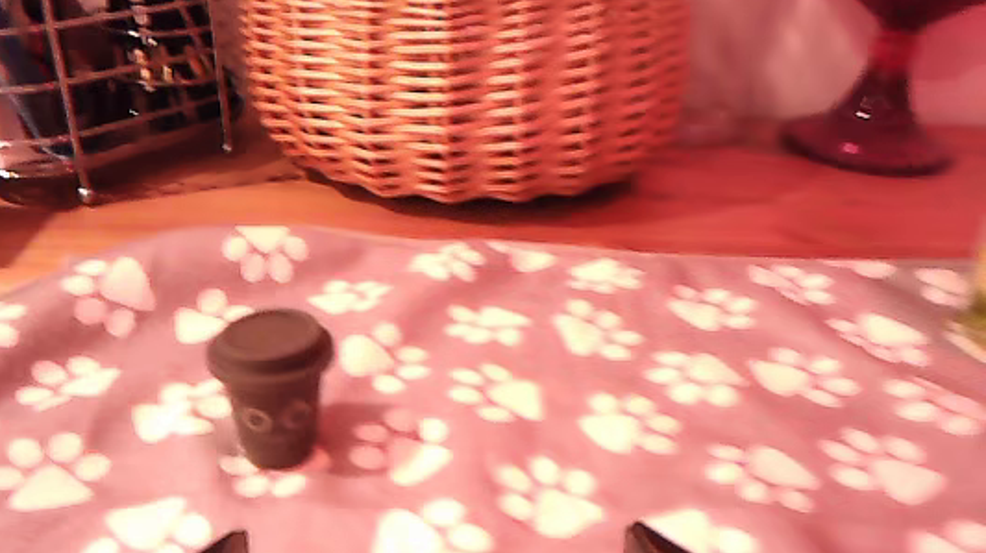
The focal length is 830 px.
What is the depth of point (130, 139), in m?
0.428
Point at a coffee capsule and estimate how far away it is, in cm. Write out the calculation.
Position in the image: (271, 387)
Edges: (254, 313), (311, 452)
Span in pixels = sqrt((311 - 254)**2 + (452 - 313)**2) = 150 px
Real span ~ 4.5 cm
Distance = focal length * real span / span in pixels = 830 * 4.5 / 150 = 24.9 cm
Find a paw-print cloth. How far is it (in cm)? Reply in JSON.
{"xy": [579, 472], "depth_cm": 25.2}
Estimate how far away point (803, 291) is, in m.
0.342
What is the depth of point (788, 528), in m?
0.232
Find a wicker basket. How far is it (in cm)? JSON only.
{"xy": [461, 45], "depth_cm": 34.7}
